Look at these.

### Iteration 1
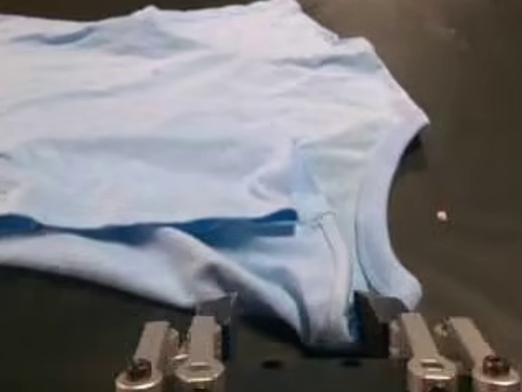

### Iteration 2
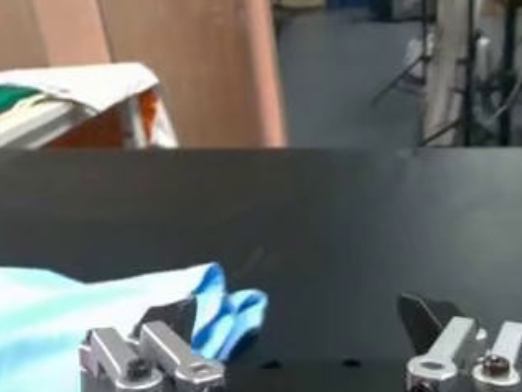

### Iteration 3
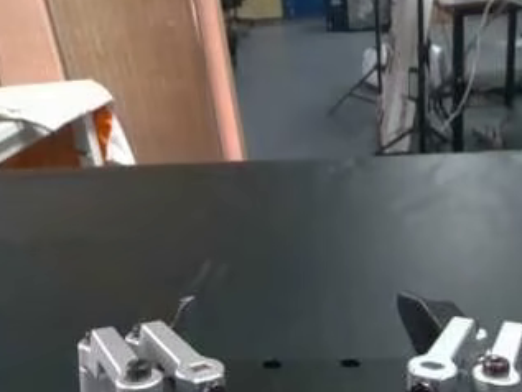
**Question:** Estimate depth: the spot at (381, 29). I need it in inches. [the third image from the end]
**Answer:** It's 20 in away.

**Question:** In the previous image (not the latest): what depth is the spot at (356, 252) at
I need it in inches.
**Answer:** I'd say 18 in.

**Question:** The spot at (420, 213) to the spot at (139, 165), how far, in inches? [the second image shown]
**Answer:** The distance is about 14 in.

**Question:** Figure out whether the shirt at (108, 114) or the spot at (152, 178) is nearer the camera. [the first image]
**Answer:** Should be the spot at (152, 178).

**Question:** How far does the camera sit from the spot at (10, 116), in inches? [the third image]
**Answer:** It's 42 in away.

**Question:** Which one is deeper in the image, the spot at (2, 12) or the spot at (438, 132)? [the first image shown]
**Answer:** That would be the spot at (2, 12).

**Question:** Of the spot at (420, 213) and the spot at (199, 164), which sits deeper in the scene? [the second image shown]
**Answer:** The farther one is the spot at (199, 164).

